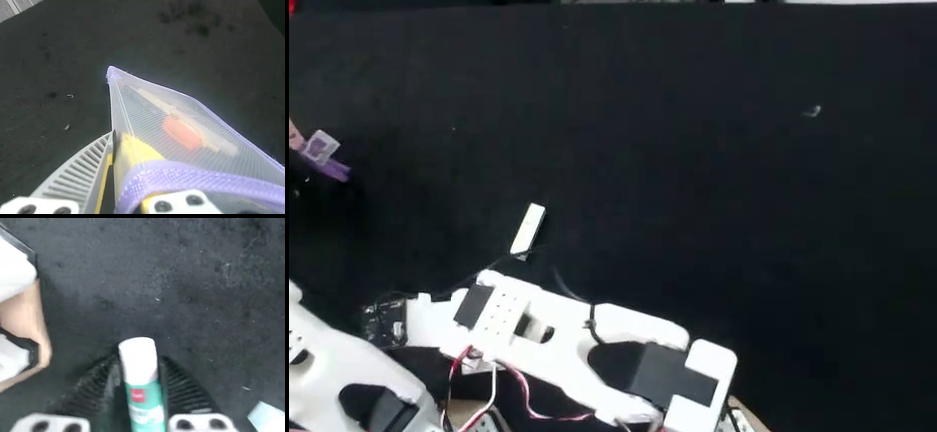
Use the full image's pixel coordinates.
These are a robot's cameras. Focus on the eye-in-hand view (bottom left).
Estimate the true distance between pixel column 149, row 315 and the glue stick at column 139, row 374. 3.6 centimeters
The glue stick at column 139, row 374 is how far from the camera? 11.6 centimeters
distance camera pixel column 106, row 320 12.4 centimeters
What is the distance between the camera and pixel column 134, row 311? 12.4 centimeters
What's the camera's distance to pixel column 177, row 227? 11.0 centimeters
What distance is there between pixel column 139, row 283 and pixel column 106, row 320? 3.0 centimeters
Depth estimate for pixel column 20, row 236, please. 10.6 centimeters
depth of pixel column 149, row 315 12.5 centimeters
